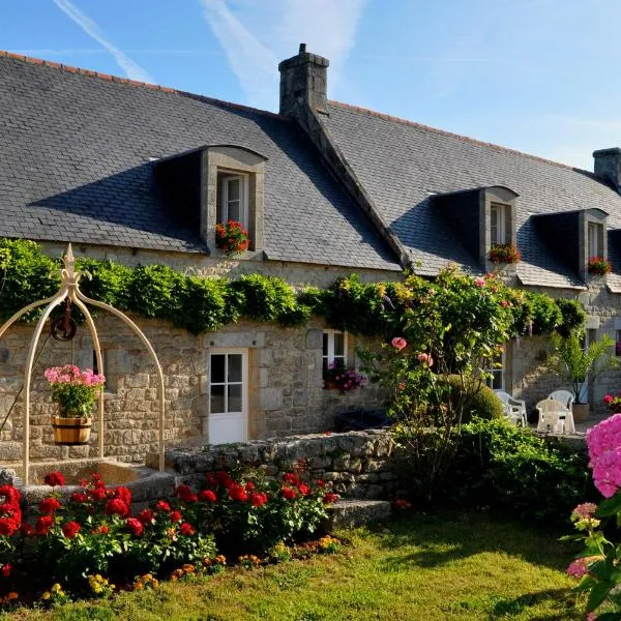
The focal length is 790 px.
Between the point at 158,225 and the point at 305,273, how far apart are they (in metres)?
2.54

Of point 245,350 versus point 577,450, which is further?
point 245,350

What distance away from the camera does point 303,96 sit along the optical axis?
16.4m

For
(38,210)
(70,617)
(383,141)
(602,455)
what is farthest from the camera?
(383,141)

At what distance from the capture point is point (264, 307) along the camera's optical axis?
11.8 metres

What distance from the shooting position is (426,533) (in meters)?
7.60

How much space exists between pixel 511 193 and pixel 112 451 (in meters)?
10.0

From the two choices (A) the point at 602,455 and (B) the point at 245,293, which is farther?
(B) the point at 245,293

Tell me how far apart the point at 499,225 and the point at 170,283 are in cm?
830

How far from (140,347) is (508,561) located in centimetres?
602

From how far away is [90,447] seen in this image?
10.4 metres

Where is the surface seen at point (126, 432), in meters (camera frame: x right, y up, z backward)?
(-2.49, -1.65, -10.73)

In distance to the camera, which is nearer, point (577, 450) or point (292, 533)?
point (292, 533)

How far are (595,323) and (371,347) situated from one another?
7158 millimetres

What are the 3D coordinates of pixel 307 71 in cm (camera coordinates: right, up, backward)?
(-5, 491, -1630)

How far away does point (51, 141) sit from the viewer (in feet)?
39.1

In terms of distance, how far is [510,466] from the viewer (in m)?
8.28

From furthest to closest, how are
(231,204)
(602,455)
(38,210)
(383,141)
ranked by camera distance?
(383,141)
(231,204)
(38,210)
(602,455)

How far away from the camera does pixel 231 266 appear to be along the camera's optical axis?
39.1 ft

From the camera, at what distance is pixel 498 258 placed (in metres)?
16.0

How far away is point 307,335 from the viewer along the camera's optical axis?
12.7 meters

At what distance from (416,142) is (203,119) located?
231 inches

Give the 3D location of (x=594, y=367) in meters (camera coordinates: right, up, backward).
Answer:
(6.42, -1.30, -17.91)
